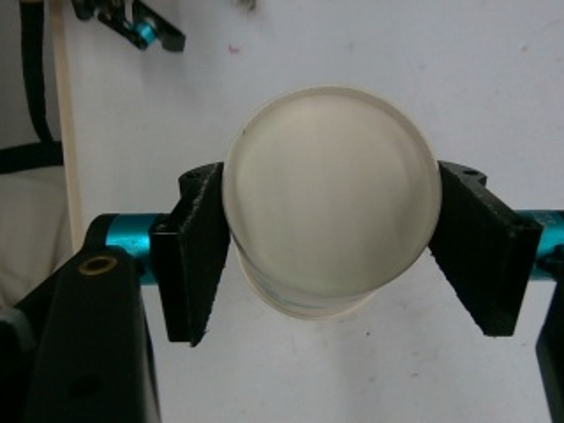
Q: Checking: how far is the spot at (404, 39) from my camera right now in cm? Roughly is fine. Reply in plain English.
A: The z-distance from the camera to the spot at (404, 39) is 35 cm.
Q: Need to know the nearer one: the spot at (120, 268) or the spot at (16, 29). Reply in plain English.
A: Between the spot at (120, 268) and the spot at (16, 29), the one that comes first in depth is the spot at (120, 268).
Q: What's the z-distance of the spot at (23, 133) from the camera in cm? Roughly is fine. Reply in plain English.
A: From the viewpoint of this photo, the spot at (23, 133) is 99 cm away.
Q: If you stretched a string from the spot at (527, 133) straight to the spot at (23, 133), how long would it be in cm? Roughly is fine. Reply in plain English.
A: The distance from the spot at (527, 133) to the spot at (23, 133) is 111 cm.
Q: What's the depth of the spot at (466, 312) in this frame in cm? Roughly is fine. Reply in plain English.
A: The estimated depth of the spot at (466, 312) from the camera is 29 cm.
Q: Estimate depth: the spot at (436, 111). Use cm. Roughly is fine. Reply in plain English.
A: The depth at the spot at (436, 111) is 33 cm.
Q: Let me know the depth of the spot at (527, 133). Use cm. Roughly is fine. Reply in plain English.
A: From the viewpoint of this photo, the spot at (527, 133) is 32 cm away.
